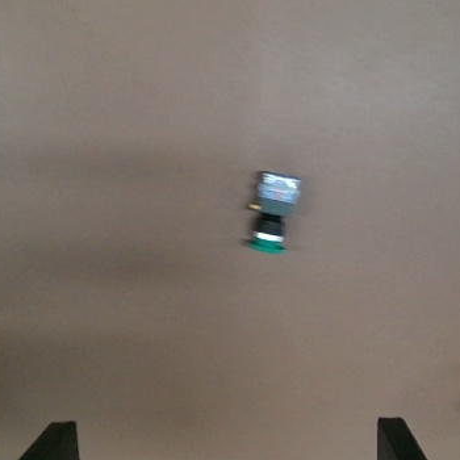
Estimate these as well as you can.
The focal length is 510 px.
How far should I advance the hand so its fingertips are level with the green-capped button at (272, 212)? About 33.9 centimeters.
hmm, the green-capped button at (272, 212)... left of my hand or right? Right.
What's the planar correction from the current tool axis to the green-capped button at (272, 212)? Right: 2.4 centimeters and up: 5.0 centimeters.
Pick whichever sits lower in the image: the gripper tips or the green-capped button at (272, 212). The gripper tips.
